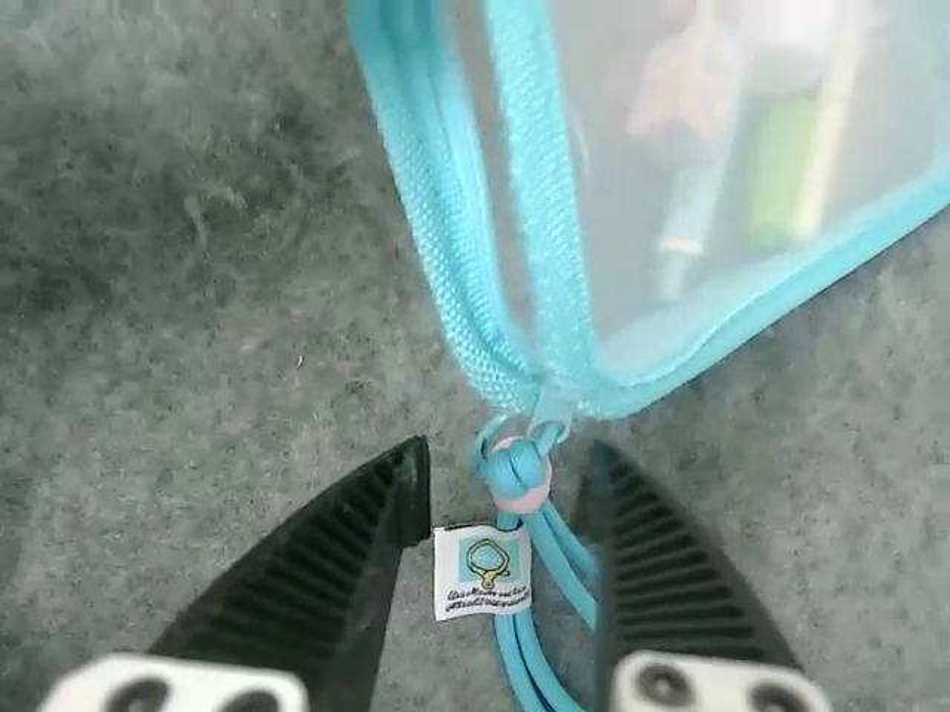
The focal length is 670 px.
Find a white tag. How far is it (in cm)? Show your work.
Location: (483, 562)
Edges: (435, 573), (530, 573)
Size in the image = 530 − 435 = 95 px
Actual size ≈ 2.8 cm
Distance from the camera = focal length × actual size / size in the image = 670 × 2.8 / 95 = 19.7 cm
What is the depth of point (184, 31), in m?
0.182
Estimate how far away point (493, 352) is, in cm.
13.5
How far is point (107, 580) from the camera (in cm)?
18.0
